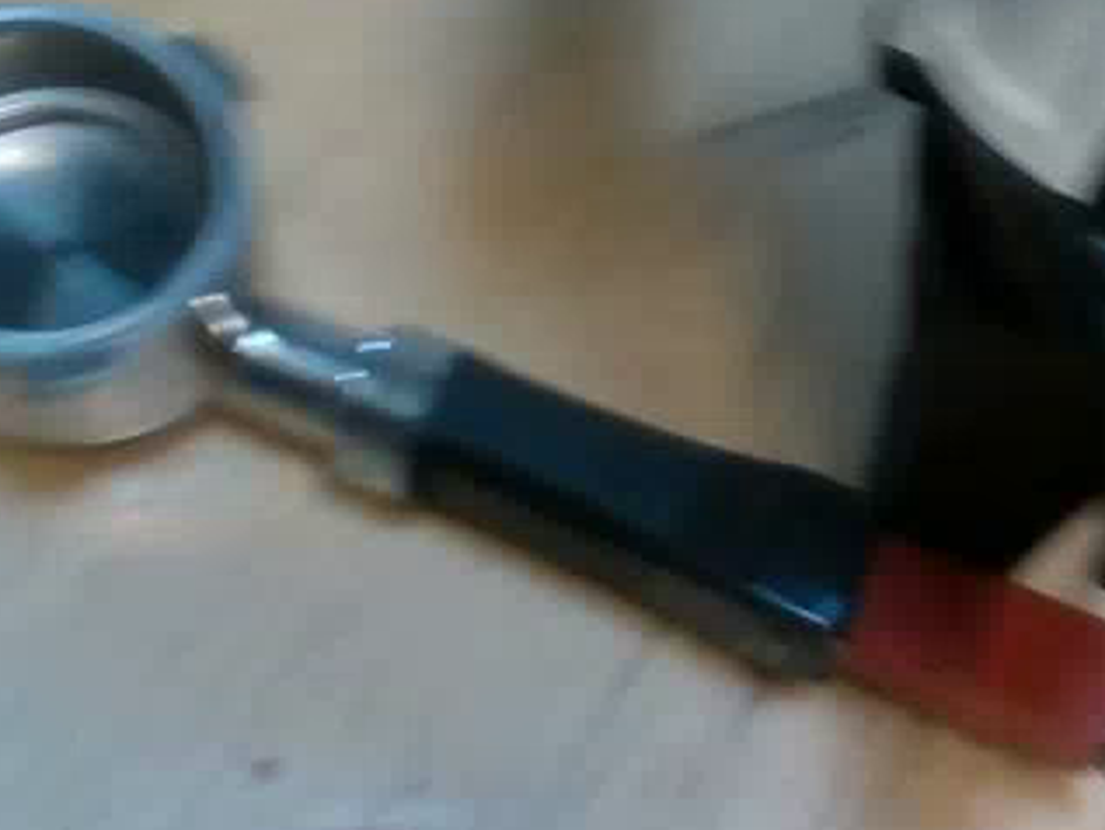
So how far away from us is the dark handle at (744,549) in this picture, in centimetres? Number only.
32.0
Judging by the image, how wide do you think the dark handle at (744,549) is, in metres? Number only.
0.025
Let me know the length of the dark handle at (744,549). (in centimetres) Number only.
7.0
